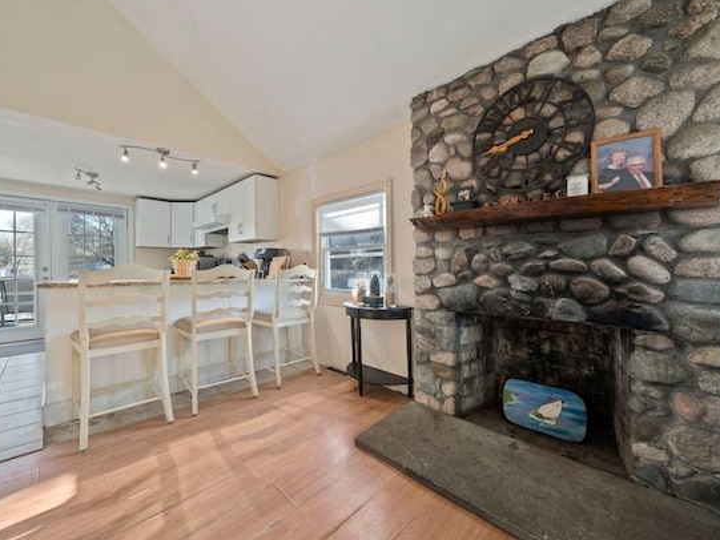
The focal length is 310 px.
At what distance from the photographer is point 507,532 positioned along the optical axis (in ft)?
4.15

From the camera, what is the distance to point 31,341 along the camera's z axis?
164 inches

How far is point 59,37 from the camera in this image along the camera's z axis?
90.1 inches

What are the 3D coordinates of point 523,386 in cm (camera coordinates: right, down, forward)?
(107, 76, 205)

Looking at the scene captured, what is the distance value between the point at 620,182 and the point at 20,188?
6.43 metres

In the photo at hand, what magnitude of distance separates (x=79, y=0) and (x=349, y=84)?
2222 millimetres

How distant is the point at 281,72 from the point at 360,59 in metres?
0.73

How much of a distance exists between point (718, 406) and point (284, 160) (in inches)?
147

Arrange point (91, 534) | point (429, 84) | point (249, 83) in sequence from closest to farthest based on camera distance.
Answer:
point (91, 534), point (429, 84), point (249, 83)

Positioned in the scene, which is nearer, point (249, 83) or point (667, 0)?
point (667, 0)

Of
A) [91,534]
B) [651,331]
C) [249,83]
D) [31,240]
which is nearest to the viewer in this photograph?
[91,534]

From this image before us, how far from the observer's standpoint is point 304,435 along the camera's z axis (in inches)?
76.4

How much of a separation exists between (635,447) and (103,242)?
21.2 ft

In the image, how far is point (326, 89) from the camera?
260 cm

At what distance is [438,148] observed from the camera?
7.34ft

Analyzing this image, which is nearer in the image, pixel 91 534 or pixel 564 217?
pixel 91 534

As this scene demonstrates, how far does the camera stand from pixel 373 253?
2.93m

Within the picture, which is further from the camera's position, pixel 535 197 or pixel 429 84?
pixel 429 84

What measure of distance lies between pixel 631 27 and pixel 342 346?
294 centimetres

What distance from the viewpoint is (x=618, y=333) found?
166cm

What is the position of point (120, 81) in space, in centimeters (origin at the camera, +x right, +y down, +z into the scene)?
(-208, -163, 257)

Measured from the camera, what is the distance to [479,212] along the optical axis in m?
1.84

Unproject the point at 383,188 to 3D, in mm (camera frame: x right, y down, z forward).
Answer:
(201, -722, 2721)
